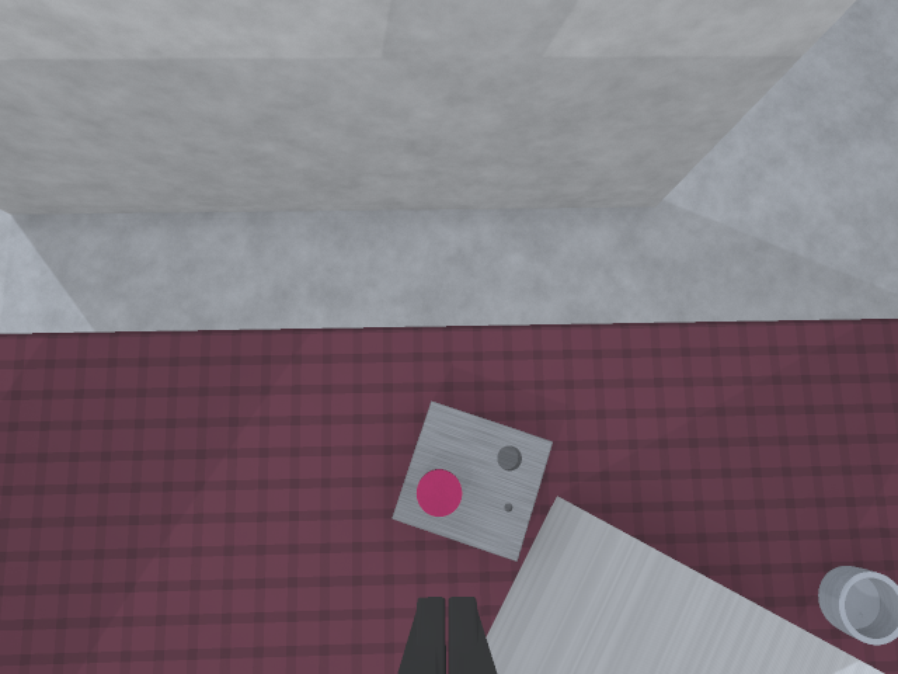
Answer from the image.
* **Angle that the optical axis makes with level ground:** 81 degrees
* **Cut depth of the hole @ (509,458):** 1.3 centimeters
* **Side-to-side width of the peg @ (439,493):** 2.1 centimeters
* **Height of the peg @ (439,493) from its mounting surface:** 0.8 centimeters
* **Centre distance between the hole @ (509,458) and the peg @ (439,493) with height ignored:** 3.7 centimeters
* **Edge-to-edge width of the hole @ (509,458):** 1.2 centimeters
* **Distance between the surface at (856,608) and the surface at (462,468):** 20.6 centimeters
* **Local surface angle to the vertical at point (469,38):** 0 degrees
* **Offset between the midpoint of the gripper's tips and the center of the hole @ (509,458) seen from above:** 4.5 centimeters
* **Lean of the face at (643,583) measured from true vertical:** 39 degrees
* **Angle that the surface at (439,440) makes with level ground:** 0 degrees
